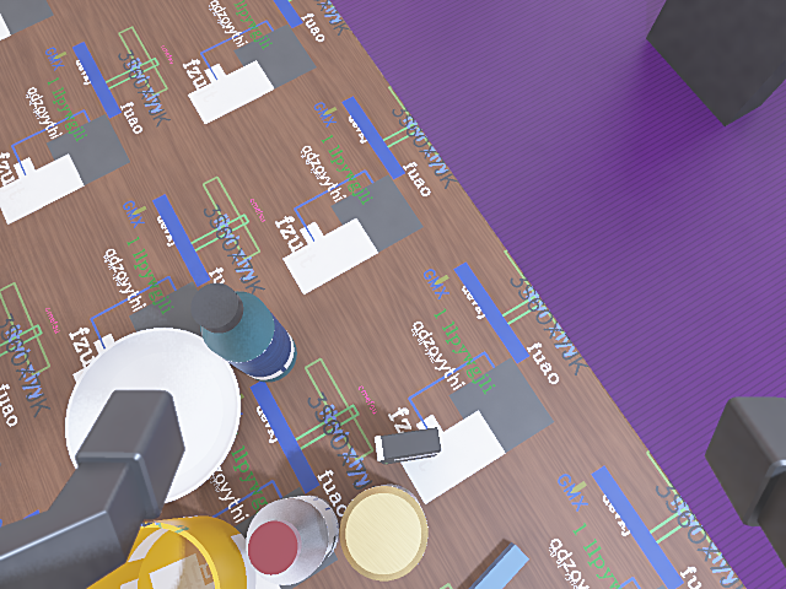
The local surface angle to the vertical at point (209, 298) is 90°.
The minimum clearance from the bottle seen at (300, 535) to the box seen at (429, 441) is 0.053 m.
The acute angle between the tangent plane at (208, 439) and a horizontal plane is 1°.
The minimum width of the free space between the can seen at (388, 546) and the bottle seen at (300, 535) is 0.013 m.
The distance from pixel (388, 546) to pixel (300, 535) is 0.060 m.
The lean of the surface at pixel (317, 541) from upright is 28°.
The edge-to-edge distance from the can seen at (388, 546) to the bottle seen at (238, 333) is 0.121 m.
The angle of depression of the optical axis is 73°.
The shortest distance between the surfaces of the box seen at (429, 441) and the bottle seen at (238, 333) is 0.101 m.
